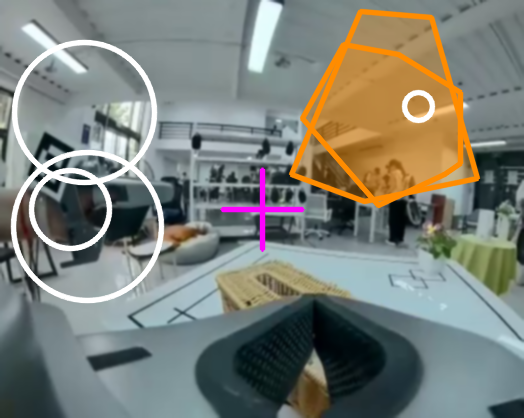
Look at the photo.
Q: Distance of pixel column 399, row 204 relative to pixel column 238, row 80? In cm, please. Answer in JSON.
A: {"value_cm": 363}
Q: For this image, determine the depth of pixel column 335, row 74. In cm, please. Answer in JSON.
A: {"value_cm": 255}
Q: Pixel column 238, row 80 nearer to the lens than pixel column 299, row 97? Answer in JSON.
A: {"value": true}
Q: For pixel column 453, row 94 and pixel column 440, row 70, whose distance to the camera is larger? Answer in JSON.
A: {"value": "pixel column 453, row 94"}
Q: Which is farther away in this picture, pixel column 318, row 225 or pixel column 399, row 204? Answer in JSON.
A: {"value": "pixel column 318, row 225"}
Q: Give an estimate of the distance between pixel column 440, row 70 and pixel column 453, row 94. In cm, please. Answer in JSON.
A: {"value_cm": 85}
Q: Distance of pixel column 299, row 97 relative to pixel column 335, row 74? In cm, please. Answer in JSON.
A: {"value_cm": 115}
